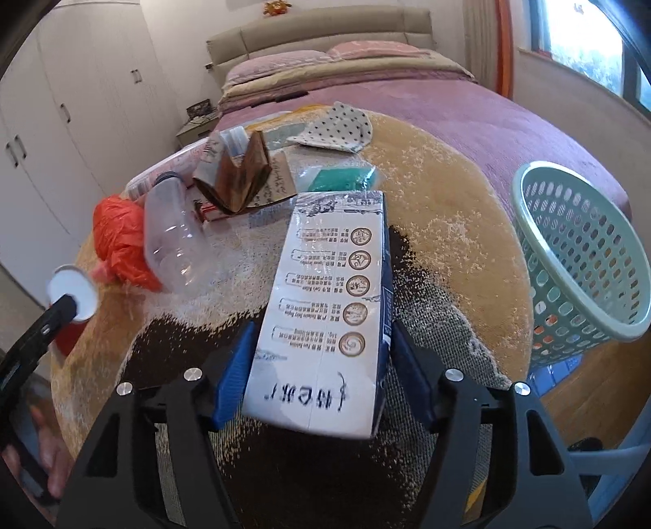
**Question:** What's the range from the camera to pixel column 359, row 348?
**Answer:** It's roughly 0.092m from the lens.

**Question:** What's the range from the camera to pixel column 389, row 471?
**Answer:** It's roughly 0.087m from the lens.

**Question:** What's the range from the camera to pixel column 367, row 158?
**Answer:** It's roughly 0.232m from the lens.

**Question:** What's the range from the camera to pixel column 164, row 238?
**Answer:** It's roughly 0.145m from the lens.

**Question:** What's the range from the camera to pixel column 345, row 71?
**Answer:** It's roughly 1.149m from the lens.

